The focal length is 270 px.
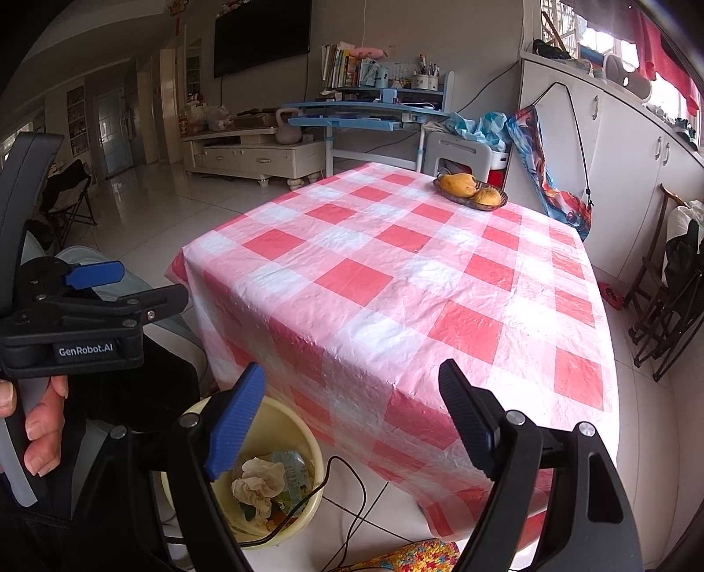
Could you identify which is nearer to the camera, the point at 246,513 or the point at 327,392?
the point at 327,392

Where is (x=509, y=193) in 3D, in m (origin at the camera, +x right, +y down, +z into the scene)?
(0.753, -0.487, 1.071)

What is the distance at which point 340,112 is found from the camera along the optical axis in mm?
1112

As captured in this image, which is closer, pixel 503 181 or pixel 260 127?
pixel 503 181

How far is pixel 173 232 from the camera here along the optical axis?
125.4 centimetres

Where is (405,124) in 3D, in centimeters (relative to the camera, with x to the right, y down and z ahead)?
(23.0, -73.7, 98.7)

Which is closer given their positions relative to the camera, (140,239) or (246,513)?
(246,513)

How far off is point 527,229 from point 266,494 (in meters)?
0.612

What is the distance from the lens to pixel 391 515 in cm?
39.2

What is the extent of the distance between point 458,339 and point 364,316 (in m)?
0.076

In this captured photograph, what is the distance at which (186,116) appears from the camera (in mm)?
1896

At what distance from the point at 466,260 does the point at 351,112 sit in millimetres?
1176

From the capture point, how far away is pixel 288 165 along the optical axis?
4.893 feet

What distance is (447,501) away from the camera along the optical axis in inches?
9.62

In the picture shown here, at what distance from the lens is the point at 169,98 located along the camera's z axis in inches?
91.40

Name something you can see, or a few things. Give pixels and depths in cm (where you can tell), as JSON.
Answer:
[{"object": "basin", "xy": [304, 440], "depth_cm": 30.7}, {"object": "thin black cable", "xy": [364, 493]}]

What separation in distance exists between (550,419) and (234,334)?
0.324 metres

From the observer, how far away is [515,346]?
0.620 ft
